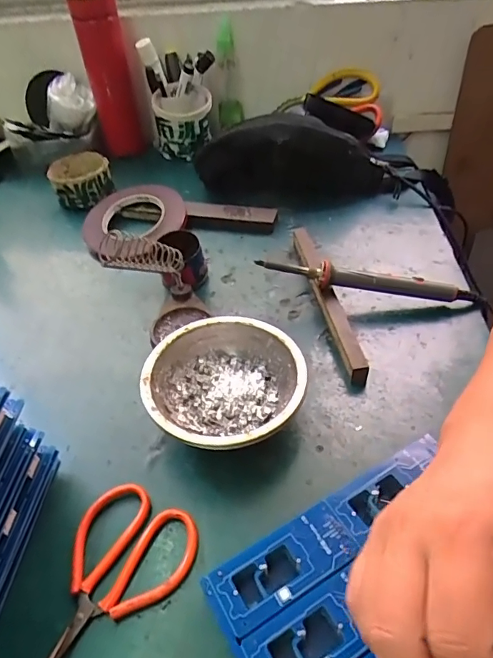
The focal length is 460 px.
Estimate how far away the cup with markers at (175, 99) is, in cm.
69.8
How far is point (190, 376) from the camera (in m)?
0.363
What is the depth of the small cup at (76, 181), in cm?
66.0
